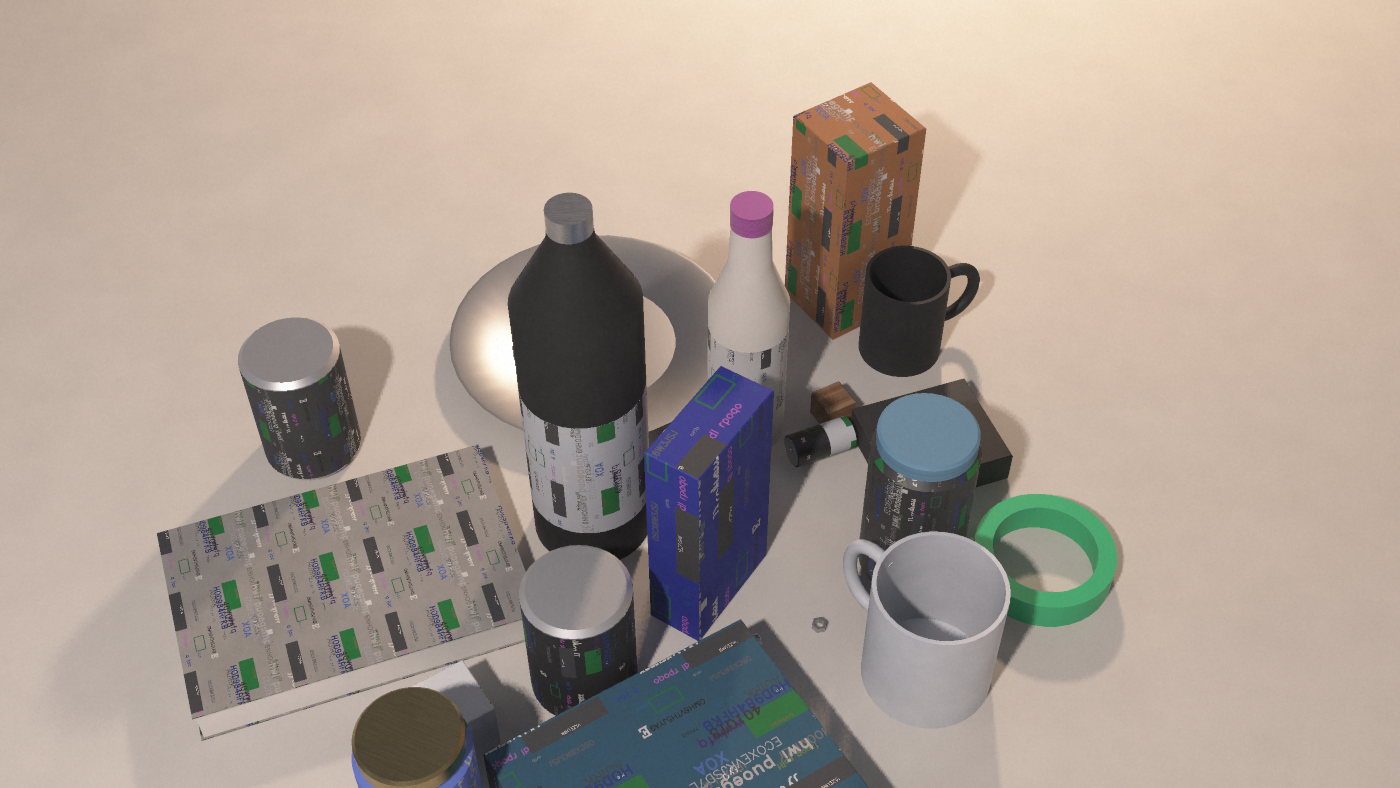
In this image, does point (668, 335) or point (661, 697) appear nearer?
point (661, 697)

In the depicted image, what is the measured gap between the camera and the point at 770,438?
1123 mm

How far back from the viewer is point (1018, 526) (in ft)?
4.062

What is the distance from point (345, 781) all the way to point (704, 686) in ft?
0.815

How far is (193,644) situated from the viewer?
1.140 metres

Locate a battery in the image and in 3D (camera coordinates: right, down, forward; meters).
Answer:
(820,441), at (0.092, 0.036, 1.268)

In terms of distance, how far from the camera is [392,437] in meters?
1.303

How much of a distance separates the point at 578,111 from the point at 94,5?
531mm

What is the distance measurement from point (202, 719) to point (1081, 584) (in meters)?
0.624

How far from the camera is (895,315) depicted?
50.96 inches

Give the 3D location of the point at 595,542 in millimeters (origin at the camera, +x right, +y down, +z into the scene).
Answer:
(-76, 107, 1198)

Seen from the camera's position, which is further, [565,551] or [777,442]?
[777,442]

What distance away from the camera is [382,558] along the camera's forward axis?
118.8cm

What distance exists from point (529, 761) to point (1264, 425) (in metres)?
0.647

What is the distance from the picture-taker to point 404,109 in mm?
1576

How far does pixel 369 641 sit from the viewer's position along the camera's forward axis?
1141 millimetres

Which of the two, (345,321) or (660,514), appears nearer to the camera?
(660,514)

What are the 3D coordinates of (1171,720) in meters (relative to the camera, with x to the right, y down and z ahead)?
(0.322, 0.223, 1.132)
